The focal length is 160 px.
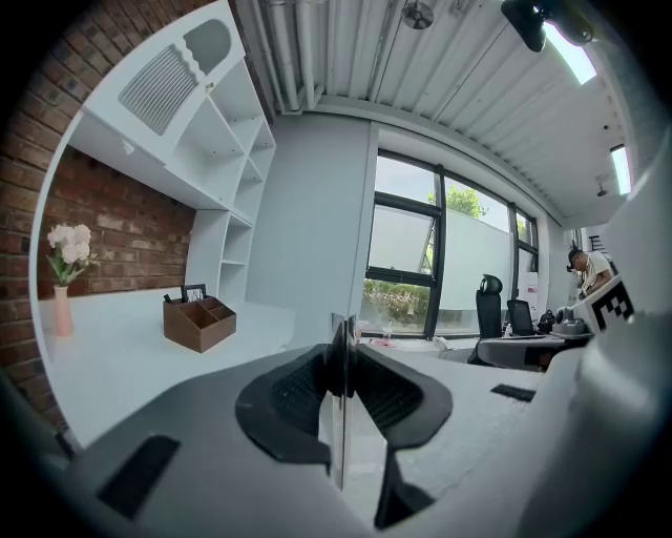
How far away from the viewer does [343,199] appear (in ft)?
4.377

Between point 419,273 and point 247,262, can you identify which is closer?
point 247,262

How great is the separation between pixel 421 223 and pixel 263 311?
6.198ft

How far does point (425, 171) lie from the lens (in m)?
1.778

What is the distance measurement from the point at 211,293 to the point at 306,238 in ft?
2.661

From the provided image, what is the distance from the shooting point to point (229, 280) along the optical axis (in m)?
0.929

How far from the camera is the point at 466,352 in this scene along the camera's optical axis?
1.374 m

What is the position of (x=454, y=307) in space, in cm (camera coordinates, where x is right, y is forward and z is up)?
(148.5, 173.0, -50.6)

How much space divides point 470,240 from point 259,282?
8.473 feet

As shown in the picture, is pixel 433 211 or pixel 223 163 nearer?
pixel 223 163

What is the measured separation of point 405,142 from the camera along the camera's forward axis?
4.972 ft

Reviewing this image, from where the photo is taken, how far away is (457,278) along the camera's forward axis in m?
1.742

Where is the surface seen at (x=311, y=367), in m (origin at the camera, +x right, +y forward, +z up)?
(-0.016, 0.088, -0.061)

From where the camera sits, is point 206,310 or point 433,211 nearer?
point 206,310

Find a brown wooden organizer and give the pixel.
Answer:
(201, 325)

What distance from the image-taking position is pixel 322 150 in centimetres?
132.3

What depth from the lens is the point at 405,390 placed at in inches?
2.44

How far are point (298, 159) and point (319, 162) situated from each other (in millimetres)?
200
